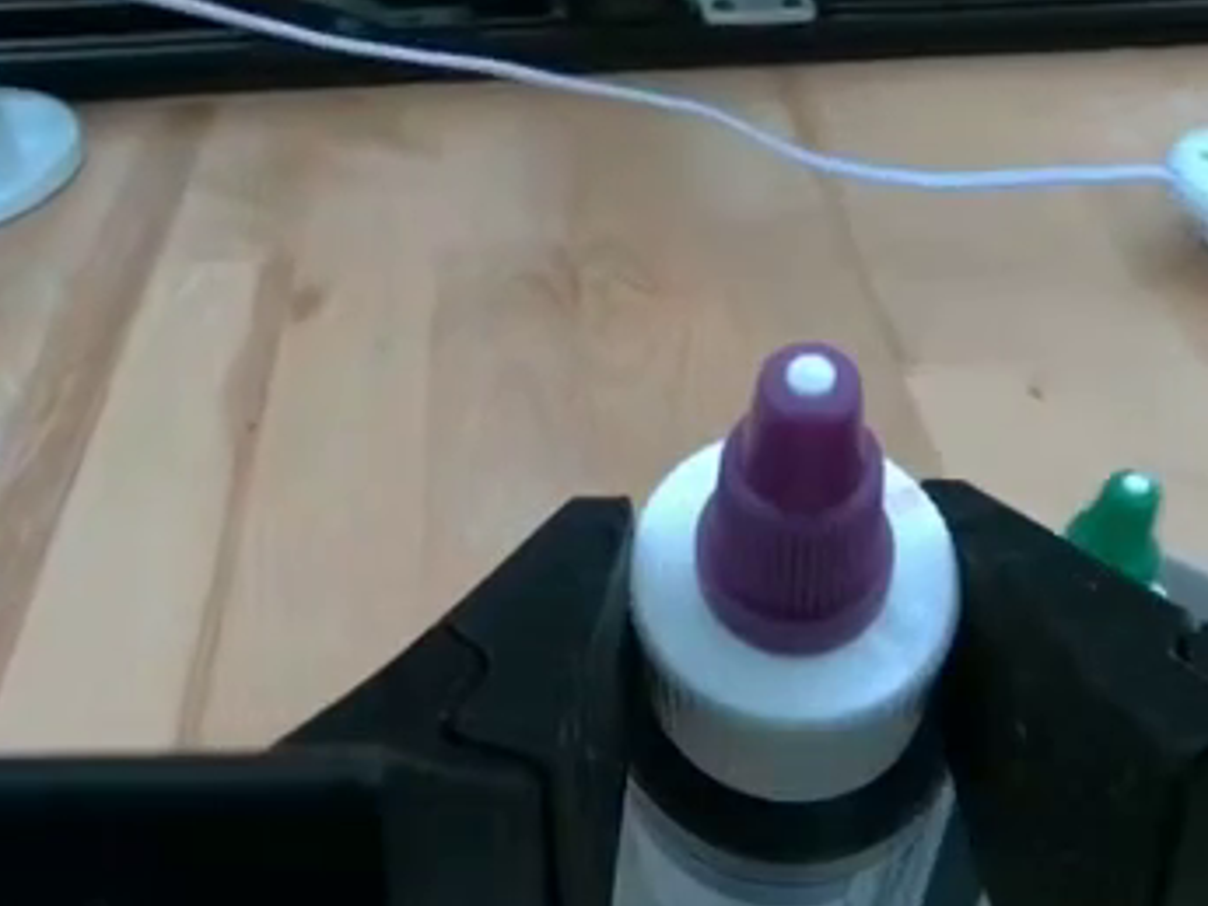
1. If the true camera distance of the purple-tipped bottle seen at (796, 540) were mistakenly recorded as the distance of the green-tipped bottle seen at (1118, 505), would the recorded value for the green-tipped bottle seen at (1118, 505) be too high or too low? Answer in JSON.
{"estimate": "too low"}
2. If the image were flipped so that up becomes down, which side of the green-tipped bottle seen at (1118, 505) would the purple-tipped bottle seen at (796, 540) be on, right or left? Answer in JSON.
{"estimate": "left"}
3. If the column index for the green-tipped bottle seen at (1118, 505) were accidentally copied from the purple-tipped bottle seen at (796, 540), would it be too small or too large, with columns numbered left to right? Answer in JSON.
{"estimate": "too small"}
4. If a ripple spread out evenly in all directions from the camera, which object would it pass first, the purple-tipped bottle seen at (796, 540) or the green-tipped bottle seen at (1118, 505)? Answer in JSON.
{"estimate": "the purple-tipped bottle"}
